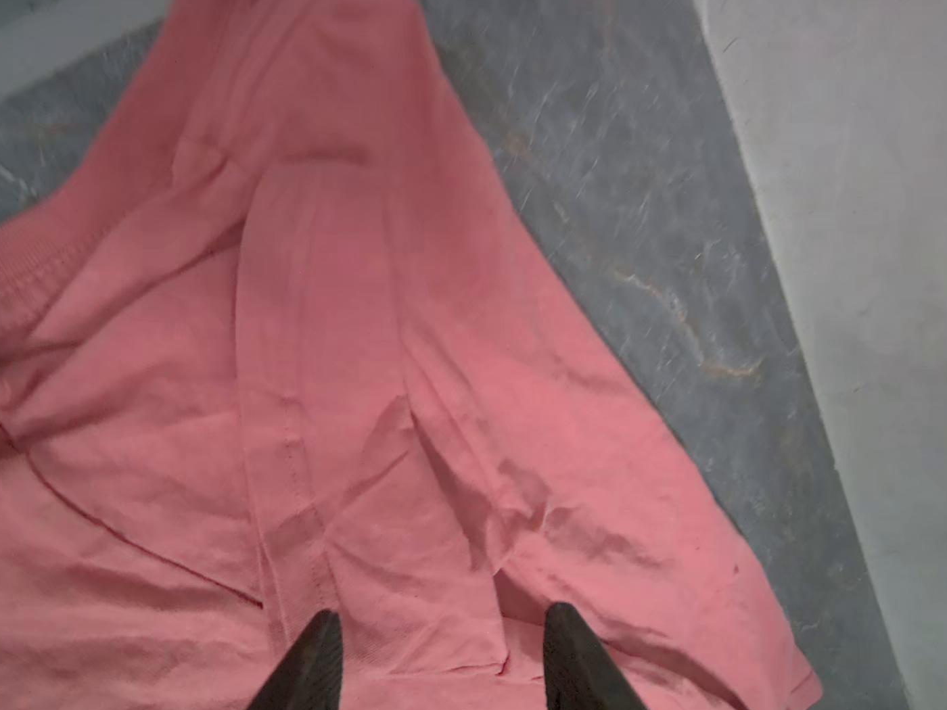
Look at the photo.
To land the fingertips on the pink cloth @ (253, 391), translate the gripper 0.070 m left, 0.008 m up and 0.090 m forward.
